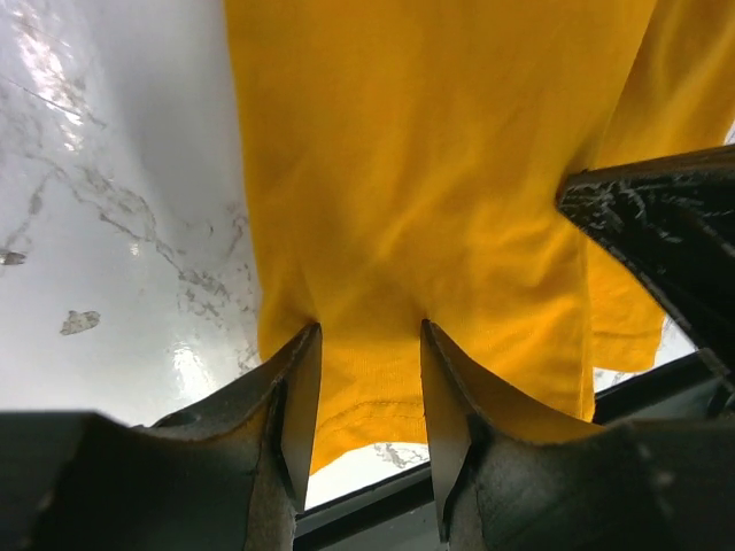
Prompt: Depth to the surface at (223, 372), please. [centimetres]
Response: 15.6

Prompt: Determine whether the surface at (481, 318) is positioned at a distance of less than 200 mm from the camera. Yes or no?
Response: yes

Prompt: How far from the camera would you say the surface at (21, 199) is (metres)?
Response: 0.106

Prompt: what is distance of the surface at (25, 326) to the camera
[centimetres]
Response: 12.2

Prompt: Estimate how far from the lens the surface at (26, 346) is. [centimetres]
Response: 12.5

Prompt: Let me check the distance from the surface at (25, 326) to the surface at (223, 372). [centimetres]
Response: 5.8

